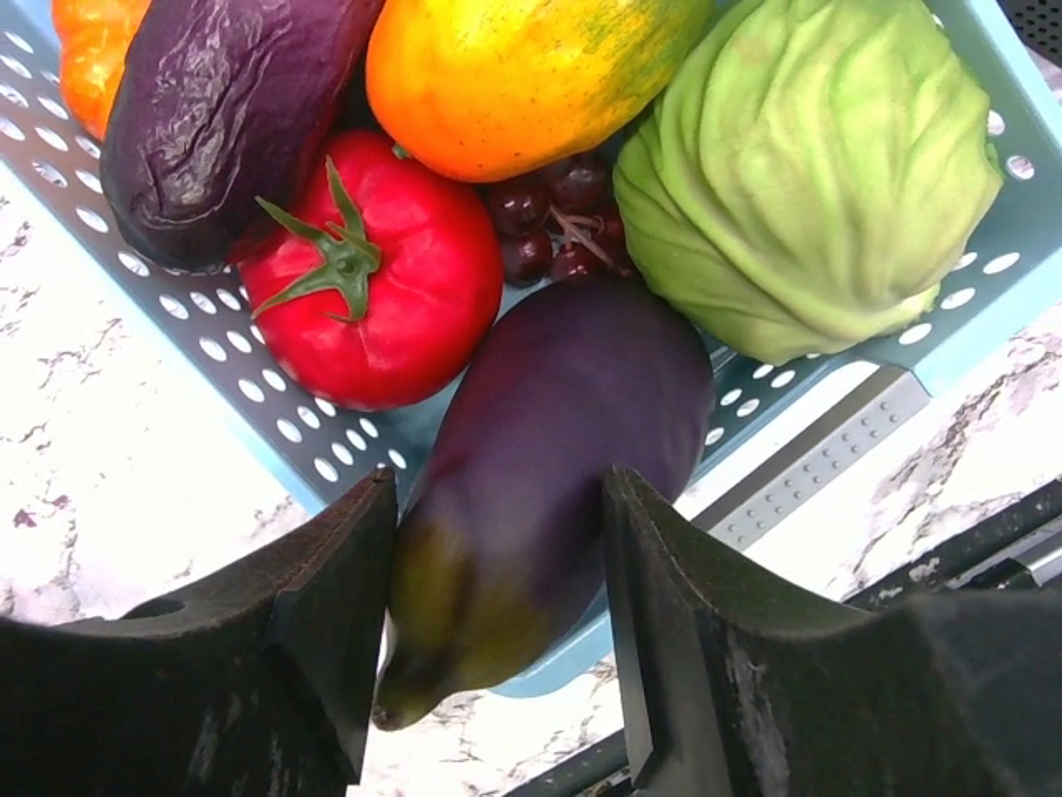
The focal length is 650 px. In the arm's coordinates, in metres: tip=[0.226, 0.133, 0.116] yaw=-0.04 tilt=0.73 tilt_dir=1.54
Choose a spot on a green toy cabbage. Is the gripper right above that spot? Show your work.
Green toy cabbage: at (808, 175)
Going straight down, the gripper lands at: (510, 488)
Offset right in the picture ≈ 0.067 m
Offset up in the picture ≈ 0.069 m
Picture right, in the arm's axes = (cos(yaw), sin(yaw)) = (cos(-0.04), sin(-0.04)) = (0.999, -0.040)
Picture up, in the arm's axes = (-sin(yaw), cos(yaw)) = (0.040, 0.999)
Move = offset right × picture right + offset up × picture up = 0.067 × (0.999, -0.040) + 0.069 × (0.040, 0.999) = (0.070, 0.066) m
New position = tip + move = (0.226, 0.133) + (0.070, 0.066) = (0.296, 0.199) m
Length of the move = √(0.070² + 0.066²) = 0.096 m
Lined up (within 0.02 m)? 0.096 ≥ 0.02, so no
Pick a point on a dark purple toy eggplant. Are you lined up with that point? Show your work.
Dark purple toy eggplant: at (588, 381)
Going straight down, the gripper lands at: (510, 488)
Offset right in the picture ≈ 0.018 m
Offset up in the picture ≈ 0.023 m
Picture right, in the arm's axes = (cos(yaw), sin(yaw)) = (cos(-0.04), sin(-0.04)) = (0.999, -0.040)
Picture up, in the arm's axes = (-sin(yaw), cos(yaw)) = (0.040, 0.999)
Move = offset right × picture right + offset up × picture up = 0.018 × (0.999, -0.040) + 0.023 × (0.040, 0.999) = (0.019, 0.022) m
New position = tip + move = (0.226, 0.133) + (0.019, 0.022) = (0.245, 0.155) m
Length of the move = √(0.019² + 0.022²) = 0.029 m
Lined up (within 0.02 m)? 0.029 ≥ 0.02, so no
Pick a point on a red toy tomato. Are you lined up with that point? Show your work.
Red toy tomato: at (374, 294)
Going straight down, the gripper lands at: (510, 488)
Offset right in the picture ≈ -0.039 m
Offset up in the picture ≈ 0.045 m
Picture right, in the arm's axes = (cos(yaw), sin(yaw)) = (cos(-0.04), sin(-0.04)) = (0.999, -0.040)
Picture up, in the arm's axes = (-sin(yaw), cos(yaw)) = (0.040, 0.999)
Move = offset right × picture right + offset up × picture up = -0.039 × (0.999, -0.040) + 0.045 × (0.040, 0.999) = (-0.037, 0.047) m
New position = tip + move = (0.226, 0.133) + (-0.037, 0.047) = (0.189, 0.180) m
Length of the move = √((-0.037)² + 0.047²) = 0.060 m
Lined up (within 0.02 m)? 0.060 ≥ 0.02, so no
